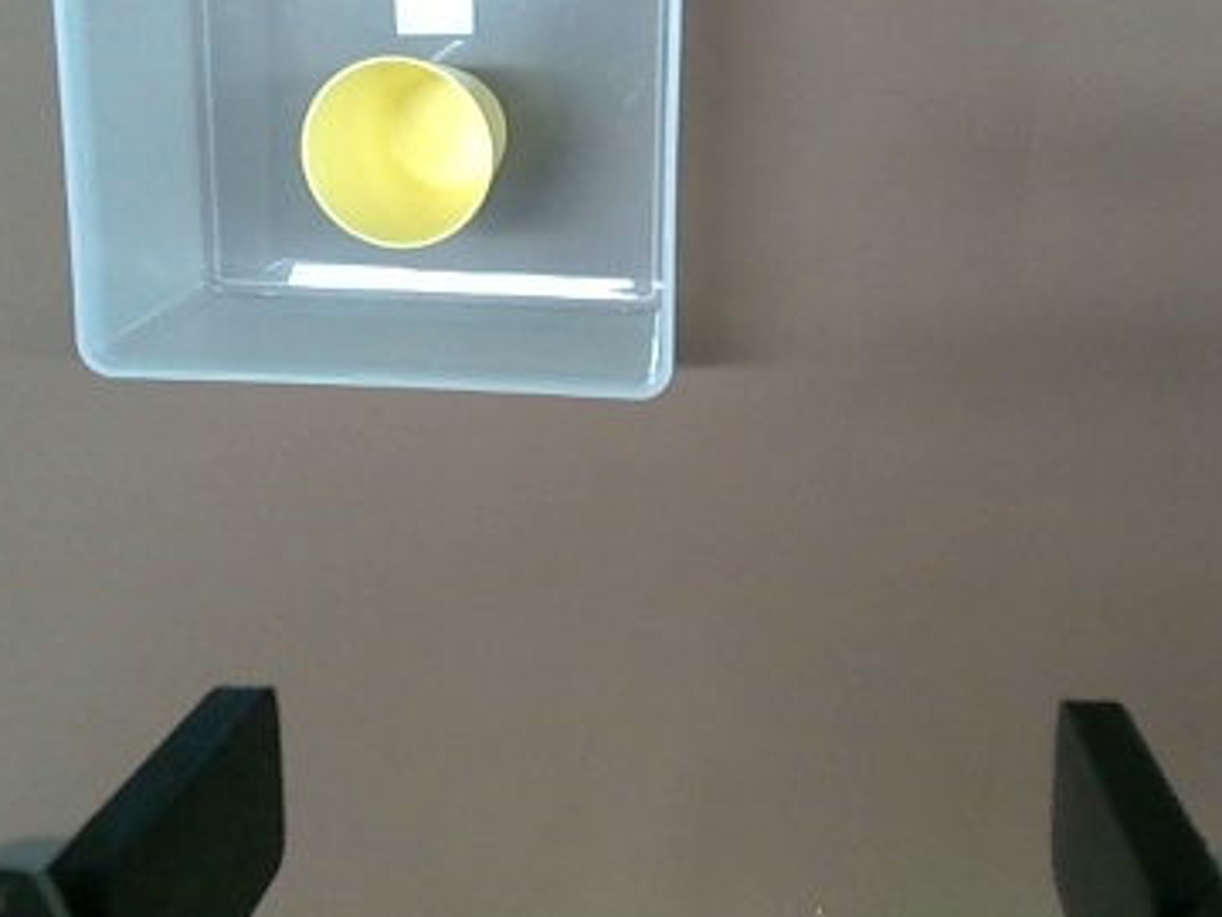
Give me the width of the cup at 398,144, please. Use centimetres. A rough figure will do.
8 cm

